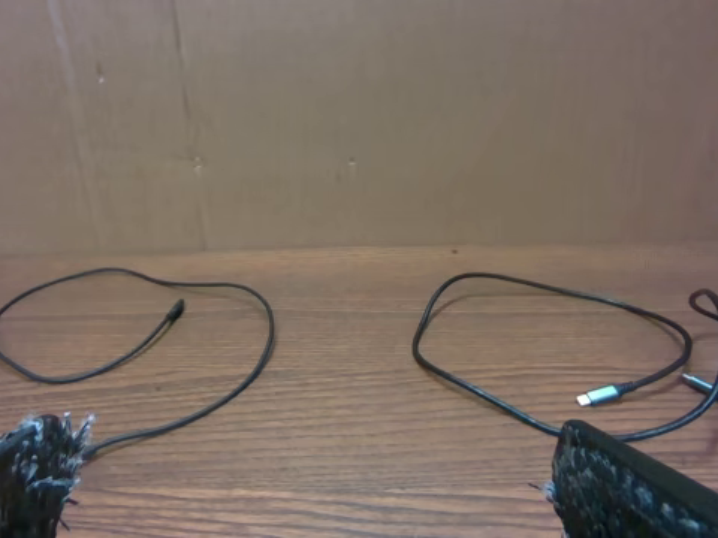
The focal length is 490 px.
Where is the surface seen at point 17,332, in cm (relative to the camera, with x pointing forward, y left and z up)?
(45.6, 34.2, -6.4)

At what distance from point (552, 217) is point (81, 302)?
57.1 cm

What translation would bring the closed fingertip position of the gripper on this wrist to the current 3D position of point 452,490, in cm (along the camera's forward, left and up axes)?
(20.8, -6.5, -10.2)

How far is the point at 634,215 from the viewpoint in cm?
63.5

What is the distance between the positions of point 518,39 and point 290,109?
26.2cm

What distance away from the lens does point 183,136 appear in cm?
57.4

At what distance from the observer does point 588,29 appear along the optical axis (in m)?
0.539

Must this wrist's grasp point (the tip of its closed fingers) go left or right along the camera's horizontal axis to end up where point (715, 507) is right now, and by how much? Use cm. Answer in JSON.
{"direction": "right", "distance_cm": 5.4}

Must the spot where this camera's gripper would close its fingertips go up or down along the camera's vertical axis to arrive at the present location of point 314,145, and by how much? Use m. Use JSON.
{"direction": "up", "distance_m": 0.183}

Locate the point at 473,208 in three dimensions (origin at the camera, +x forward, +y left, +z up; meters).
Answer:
(0.622, -0.142, 0.076)

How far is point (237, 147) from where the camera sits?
0.582 m

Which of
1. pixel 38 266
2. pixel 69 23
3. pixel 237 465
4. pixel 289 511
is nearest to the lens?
pixel 289 511

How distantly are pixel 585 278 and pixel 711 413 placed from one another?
0.688ft

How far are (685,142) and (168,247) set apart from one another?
64.9cm

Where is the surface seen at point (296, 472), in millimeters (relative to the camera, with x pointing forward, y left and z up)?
(311, 41, -132)

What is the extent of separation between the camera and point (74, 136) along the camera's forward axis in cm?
56.8

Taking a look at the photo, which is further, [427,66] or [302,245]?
[302,245]

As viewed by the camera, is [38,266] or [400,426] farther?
[38,266]

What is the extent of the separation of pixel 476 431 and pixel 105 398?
0.285 m

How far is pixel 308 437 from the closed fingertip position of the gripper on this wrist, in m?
0.260

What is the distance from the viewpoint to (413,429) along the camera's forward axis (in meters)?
0.347

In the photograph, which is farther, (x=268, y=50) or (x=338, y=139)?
(x=338, y=139)

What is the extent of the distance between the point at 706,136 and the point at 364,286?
17.24 inches

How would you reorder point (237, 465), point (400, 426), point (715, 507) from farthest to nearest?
1. point (400, 426)
2. point (237, 465)
3. point (715, 507)

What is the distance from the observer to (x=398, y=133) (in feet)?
1.905

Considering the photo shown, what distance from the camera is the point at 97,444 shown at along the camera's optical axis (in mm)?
328

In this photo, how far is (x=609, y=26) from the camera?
0.539 meters
